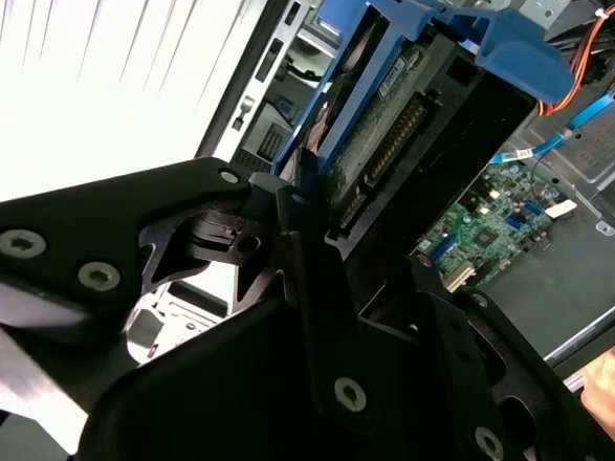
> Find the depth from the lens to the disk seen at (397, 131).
11.3 cm
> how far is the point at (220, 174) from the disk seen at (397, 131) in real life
4.9 cm
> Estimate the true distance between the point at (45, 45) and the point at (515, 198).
51.3 cm
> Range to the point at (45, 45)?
41.7 cm
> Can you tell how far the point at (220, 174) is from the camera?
10.9 cm
